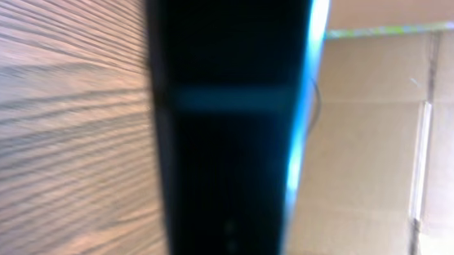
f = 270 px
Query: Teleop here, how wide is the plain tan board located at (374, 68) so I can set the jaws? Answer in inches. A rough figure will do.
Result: Roughly 8 in.
